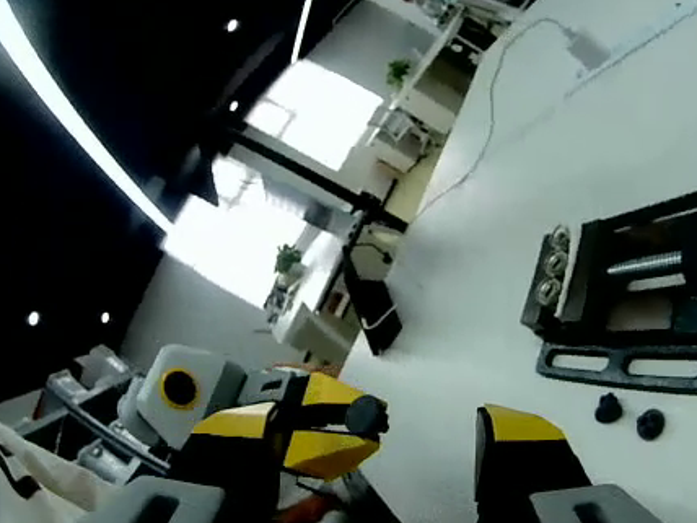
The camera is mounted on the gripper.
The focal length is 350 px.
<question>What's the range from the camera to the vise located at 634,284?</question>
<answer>6.5 inches</answer>
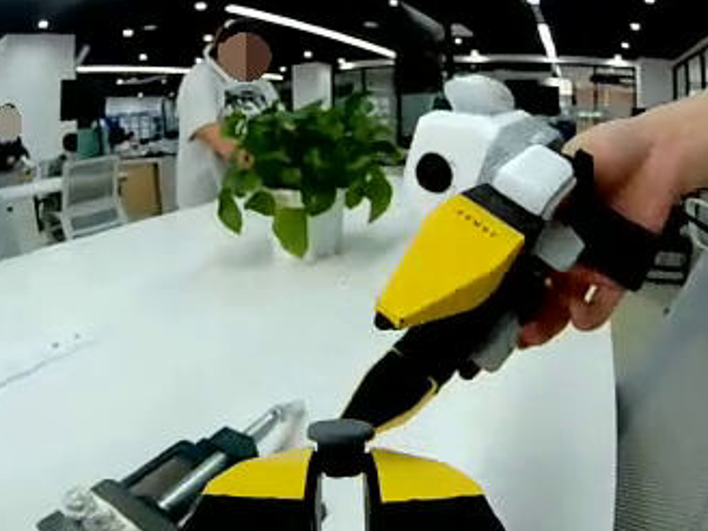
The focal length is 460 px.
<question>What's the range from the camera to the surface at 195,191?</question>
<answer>66.3 inches</answer>
